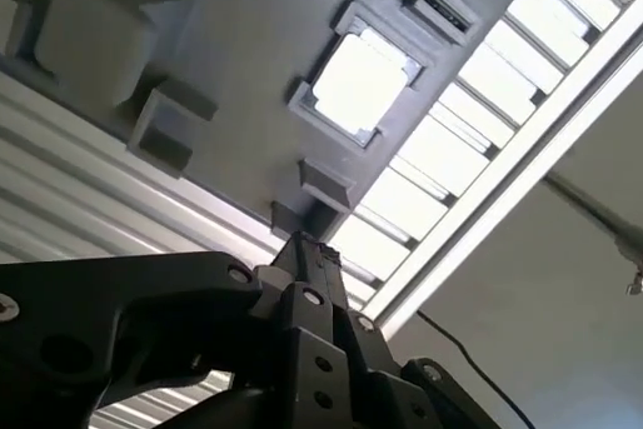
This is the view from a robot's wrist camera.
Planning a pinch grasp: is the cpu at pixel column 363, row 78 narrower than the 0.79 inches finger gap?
no
